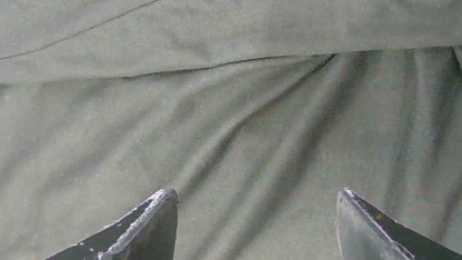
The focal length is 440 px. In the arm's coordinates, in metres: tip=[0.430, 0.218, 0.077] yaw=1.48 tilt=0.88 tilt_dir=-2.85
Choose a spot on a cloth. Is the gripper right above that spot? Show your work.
Cloth: pixel (260, 43)
Going straight down, the gripper lands at: (309, 175)
Error right in the picture: about -0.023 m
Error up in the picture: about 0.062 m
Picture right, in the arm's axes = (cos(yaw), sin(yaw)) = (cos(1.48), sin(1.48)) = (0.091, 0.996)
Picture up, in the arm's axes = (-sin(yaw), cos(yaw)) = (-0.996, 0.091)
Move = error right * picture right + error up * picture up = -0.023 * (0.091, 0.996) + 0.062 * (-0.996, 0.091) = (-0.064, -0.017) m
Goal = tip + move = (0.430, 0.218) + (-0.064, -0.017) = (0.366, 0.201) m
Distance to move = sqrt((-0.064)^2 + (-0.017)^2) = 0.066 m
Lined up (within 0.02 m)? 0.066 >= 0.02, so no
